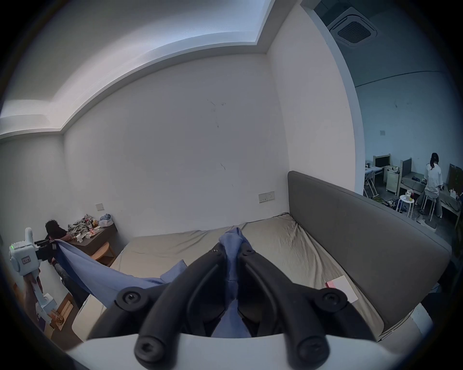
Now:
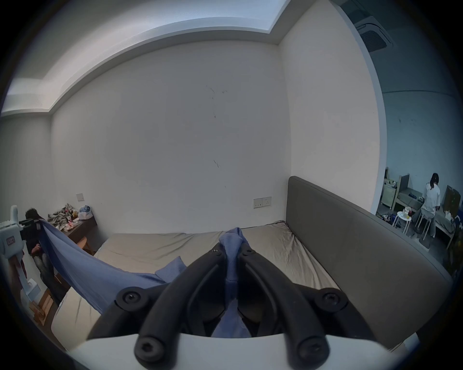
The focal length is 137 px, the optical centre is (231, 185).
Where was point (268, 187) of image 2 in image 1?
[270, 183]
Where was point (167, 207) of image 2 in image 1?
[184, 208]
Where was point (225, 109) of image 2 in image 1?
[227, 120]
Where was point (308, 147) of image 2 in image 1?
[300, 145]
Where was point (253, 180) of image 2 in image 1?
[256, 178]
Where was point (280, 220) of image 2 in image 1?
[284, 212]
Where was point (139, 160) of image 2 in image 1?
[156, 169]
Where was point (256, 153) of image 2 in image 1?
[257, 154]
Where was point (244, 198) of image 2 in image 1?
[250, 195]
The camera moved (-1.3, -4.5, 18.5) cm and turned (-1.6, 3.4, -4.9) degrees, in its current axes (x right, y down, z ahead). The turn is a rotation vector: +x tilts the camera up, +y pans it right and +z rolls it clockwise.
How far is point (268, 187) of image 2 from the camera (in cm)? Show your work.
Match in image 1: (270, 183)
Lens distortion: small
Without the rotation = (270, 183) rotated by (1.6, -3.4, 4.9) degrees = (262, 182)
Parallax in x = 262 - 268 = -6 px, too small to triangulate
Estimated depth ≈ 120.9 cm
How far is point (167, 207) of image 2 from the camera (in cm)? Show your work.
Match in image 1: (184, 208)
Lens distortion: too large to triangulate
Estimated depth ≈ 115.2 cm
